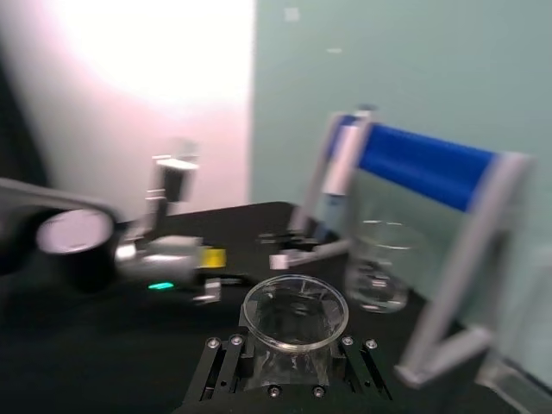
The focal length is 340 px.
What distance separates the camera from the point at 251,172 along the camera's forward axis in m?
1.142

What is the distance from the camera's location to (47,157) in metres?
0.885

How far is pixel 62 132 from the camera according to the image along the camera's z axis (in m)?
0.876

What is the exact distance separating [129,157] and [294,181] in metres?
0.480

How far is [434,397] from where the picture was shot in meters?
0.382

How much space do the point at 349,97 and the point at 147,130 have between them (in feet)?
1.944

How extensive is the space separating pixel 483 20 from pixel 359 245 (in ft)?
1.085

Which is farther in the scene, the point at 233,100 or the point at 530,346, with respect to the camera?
the point at 233,100

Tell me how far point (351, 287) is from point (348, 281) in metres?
0.021

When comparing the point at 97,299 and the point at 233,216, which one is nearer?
the point at 97,299

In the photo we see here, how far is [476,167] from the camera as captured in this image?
1.181ft

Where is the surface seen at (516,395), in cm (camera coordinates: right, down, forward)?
(27.9, 21.7, 38.8)

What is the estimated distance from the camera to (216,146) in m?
1.073

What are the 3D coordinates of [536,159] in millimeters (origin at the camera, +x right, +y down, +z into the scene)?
(305, -55, 391)

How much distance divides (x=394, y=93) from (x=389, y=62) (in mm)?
53

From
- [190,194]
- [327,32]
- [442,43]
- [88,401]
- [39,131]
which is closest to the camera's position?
[88,401]

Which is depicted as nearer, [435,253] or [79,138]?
[435,253]

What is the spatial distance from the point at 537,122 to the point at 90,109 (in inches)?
36.98

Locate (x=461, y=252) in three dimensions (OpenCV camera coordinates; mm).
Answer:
(198, 48, 357)

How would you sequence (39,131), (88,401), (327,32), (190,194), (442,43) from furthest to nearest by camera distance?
(190,194) > (39,131) > (327,32) > (442,43) > (88,401)

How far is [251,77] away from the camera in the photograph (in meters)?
1.031

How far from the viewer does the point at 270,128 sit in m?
0.974

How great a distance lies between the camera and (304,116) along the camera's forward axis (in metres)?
0.807
